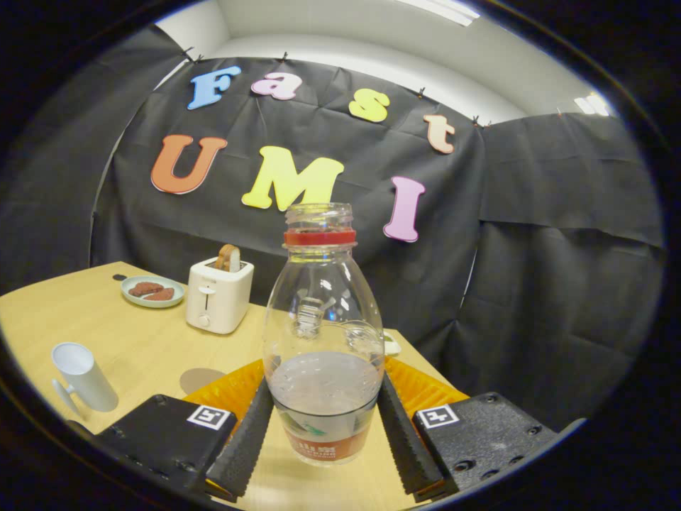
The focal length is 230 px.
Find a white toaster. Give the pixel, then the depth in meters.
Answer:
(218, 294), 0.444 meters

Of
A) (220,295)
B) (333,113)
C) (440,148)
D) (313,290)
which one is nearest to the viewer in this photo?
(313,290)

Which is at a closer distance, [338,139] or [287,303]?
[287,303]

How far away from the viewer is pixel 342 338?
0.287 feet

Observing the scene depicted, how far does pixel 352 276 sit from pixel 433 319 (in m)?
1.058

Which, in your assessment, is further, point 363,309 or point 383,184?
point 383,184

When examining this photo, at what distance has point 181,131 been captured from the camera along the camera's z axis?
2.414ft

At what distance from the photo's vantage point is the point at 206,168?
2.546 ft

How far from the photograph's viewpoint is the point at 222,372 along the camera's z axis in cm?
33.7

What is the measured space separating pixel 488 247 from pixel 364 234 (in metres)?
0.620

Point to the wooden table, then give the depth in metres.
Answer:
(148, 341), 0.327 metres

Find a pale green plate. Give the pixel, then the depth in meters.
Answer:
[152,292], 0.529 meters

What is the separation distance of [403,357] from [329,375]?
596 millimetres

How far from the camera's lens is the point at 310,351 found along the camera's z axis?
0.281ft

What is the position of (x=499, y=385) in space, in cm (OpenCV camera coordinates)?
(70.0, 62.0, 65.8)

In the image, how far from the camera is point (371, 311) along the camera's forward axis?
98 millimetres

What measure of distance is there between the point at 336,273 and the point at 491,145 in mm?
1478

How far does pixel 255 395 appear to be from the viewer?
0.086 m

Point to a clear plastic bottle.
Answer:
[323,333]

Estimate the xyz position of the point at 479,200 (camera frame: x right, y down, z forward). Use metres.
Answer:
(0.721, -0.329, 1.017)

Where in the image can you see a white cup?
[83, 377]

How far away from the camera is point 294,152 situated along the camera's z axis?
0.855m

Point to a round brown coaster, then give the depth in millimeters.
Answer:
(196, 378), 290 millimeters
